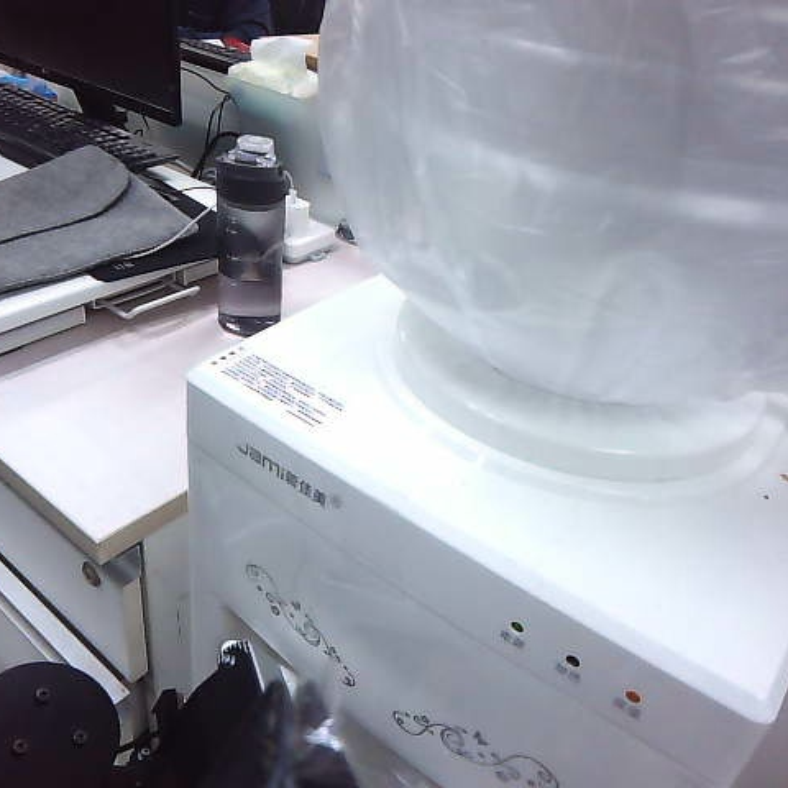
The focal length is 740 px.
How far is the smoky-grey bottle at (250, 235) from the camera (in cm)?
77.3
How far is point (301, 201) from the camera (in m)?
1.019
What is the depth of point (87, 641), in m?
0.701
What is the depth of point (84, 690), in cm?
32.4
